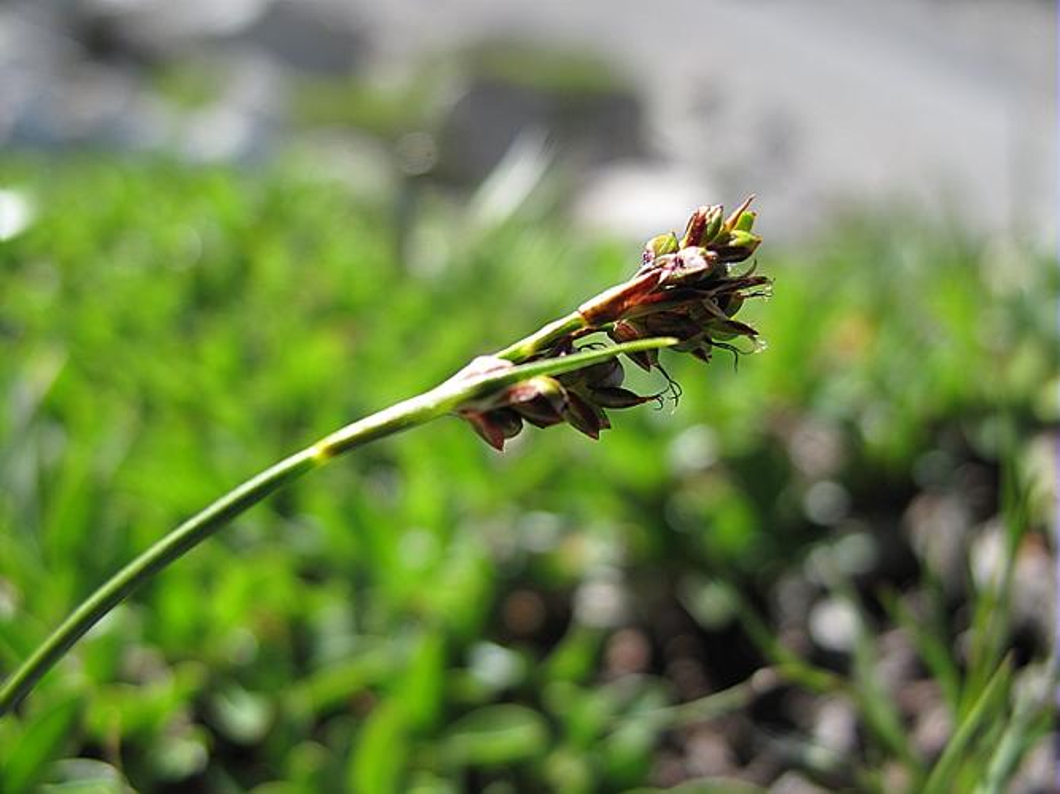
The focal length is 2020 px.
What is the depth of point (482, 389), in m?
0.110
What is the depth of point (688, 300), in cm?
11.3
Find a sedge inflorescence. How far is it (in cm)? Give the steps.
Position in the image: (630, 313)
Endpoints: (483, 437), (760, 240)
Size in pixels = sqrt((760 - 483)^2 + (437 - 240)^2) = 340 px
Actual size ≈ 1.9 cm
Depth = focal length * actual size / size in pixels = 2020 * 1.9 / 340 = 11.3 cm
